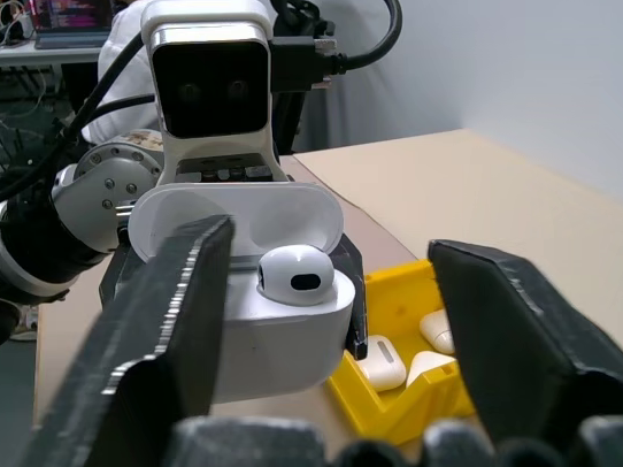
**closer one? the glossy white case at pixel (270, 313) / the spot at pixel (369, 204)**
the glossy white case at pixel (270, 313)

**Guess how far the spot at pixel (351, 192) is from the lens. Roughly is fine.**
685 millimetres

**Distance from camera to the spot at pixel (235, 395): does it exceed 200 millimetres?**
no

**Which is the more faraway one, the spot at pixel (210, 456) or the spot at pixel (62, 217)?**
the spot at pixel (62, 217)

